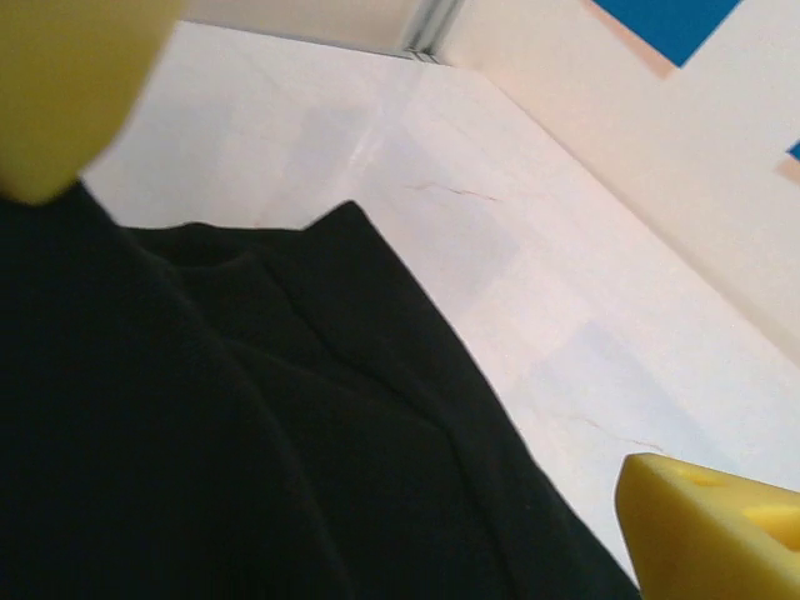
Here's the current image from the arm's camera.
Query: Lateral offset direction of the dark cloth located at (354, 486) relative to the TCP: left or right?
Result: left
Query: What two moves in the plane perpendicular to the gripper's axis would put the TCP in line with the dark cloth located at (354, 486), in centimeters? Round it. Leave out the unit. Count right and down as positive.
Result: -1, 4
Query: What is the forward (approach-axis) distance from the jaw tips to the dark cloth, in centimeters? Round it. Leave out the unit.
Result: 4
